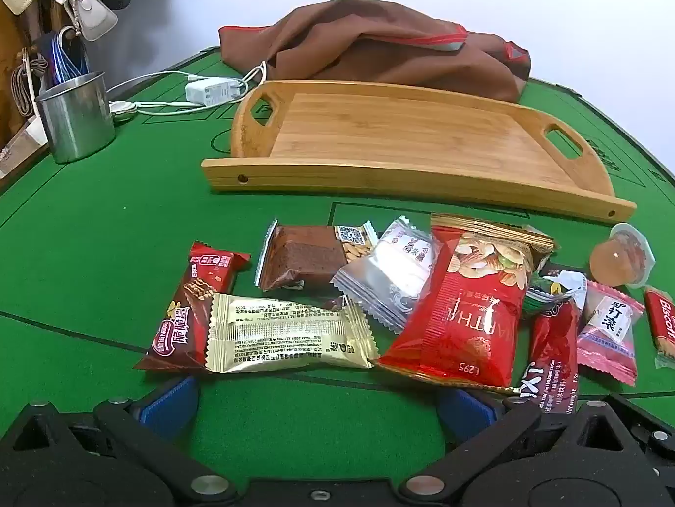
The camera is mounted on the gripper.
If a grasp were aimed at the exact centre of this view, on which side of the small red packet seen at column 178, row 347 would the gripper close, left or right? -> right
Which way should a wrist camera swing, right or left, to re-center its view from the brown wrapper seen at column 298, row 257 to the small red packet seen at column 178, row 347? -> left
